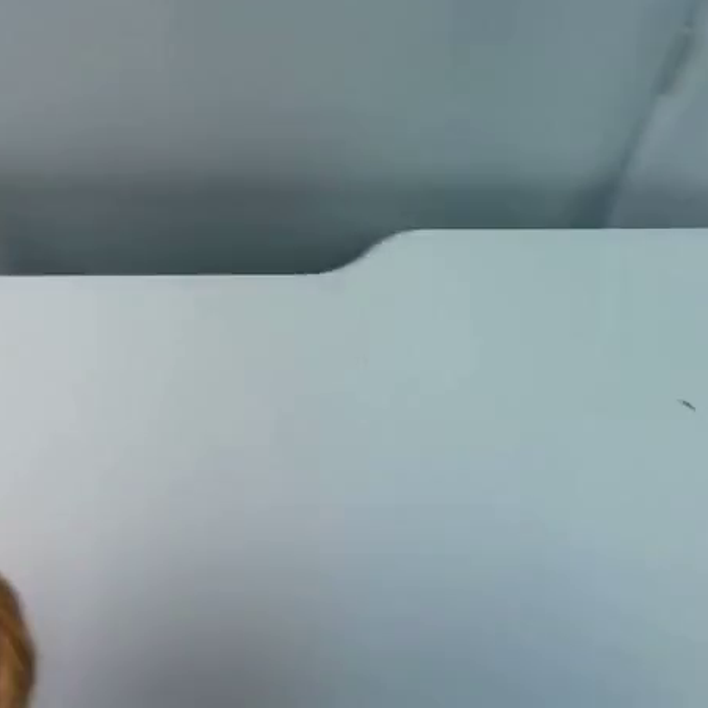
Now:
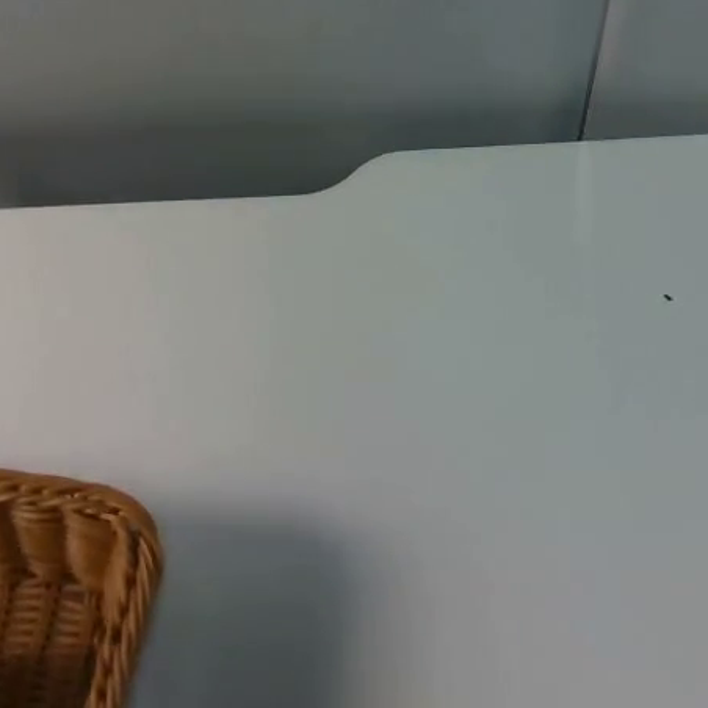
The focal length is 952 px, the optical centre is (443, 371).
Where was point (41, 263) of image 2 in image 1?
[33, 344]
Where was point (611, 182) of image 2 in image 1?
[639, 274]
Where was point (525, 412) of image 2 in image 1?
[551, 529]
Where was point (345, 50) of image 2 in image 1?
[370, 130]
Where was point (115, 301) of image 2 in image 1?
[115, 390]
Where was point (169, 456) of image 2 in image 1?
[175, 570]
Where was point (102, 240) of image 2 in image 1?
[100, 319]
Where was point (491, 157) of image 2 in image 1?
[514, 241]
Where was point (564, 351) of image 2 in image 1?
[591, 461]
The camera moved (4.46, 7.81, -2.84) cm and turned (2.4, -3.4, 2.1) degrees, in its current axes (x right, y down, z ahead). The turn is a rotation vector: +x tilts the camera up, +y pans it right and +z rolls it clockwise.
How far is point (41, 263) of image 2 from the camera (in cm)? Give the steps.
In image 1: (33, 344)
Lens distortion: small
Corrected for the turn = (33, 344) rotated by (-2.4, 3.4, -2.1) degrees = (98, 398)
Parallax in y = 398 − 263 = 135 px
Pixels from centre = 398 − 371 = 27 px
Depth = (focal length × move down − pixels from centre × move ahead) ÷ parallax = (952 × 7.81 − 27 × (-2.84)) ÷ 135 = (7435.12 − (-76.68)) ÷ 135 = 7511.8 ÷ 135 = 55.6 cm
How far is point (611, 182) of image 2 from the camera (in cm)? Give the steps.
In image 1: (639, 274)
Lens distortion: small
Corrected for the turn = (639, 274) rotated by (-2.4, 3.4, -2.1) degrees = (695, 305)
Parallax in y = 305 − 182 = 123 px
Pixels from centre = 305 − 371 = -66 px
Depth = (focal length × move down − pixels from centre × move ahead) ÷ parallax = (952 × 7.81 − (-66) × (-2.84)) ÷ 123 = (7435.12 − 187.44) ÷ 123 = 7247.68 ÷ 123 = 58.9 cm
